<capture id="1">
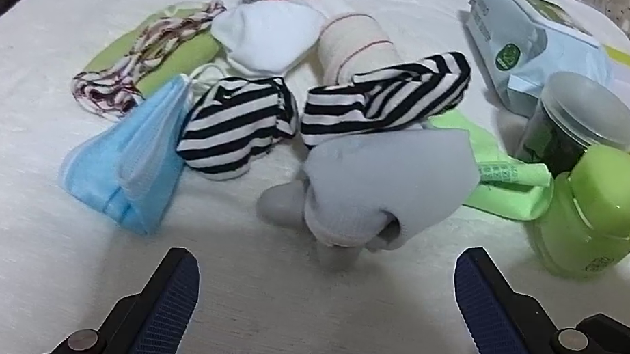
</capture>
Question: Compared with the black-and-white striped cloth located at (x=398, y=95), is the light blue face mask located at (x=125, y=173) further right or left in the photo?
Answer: Left

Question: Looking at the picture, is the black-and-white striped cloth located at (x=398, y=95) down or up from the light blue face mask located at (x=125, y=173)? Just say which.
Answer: Up

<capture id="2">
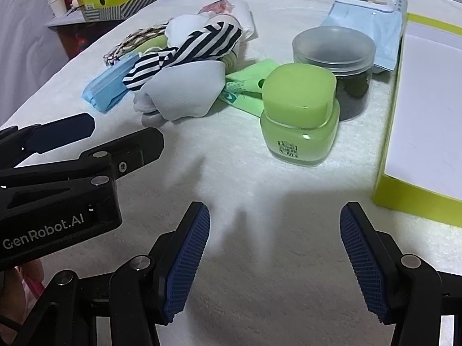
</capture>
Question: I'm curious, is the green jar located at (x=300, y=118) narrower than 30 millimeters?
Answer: No

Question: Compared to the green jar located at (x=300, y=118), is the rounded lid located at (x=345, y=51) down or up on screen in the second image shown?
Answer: Up

